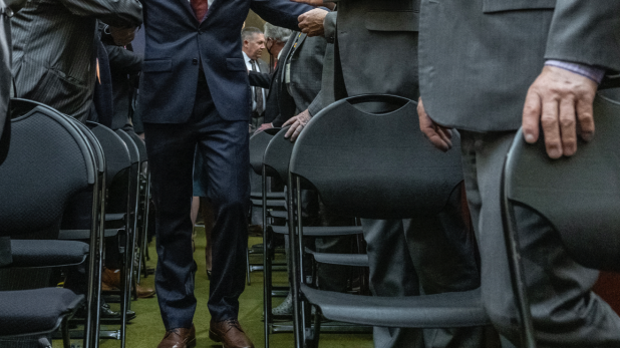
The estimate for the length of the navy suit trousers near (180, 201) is 0.84 m.
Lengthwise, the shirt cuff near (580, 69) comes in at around 0.13 m.
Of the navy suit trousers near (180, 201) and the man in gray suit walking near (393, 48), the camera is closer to the man in gray suit walking.
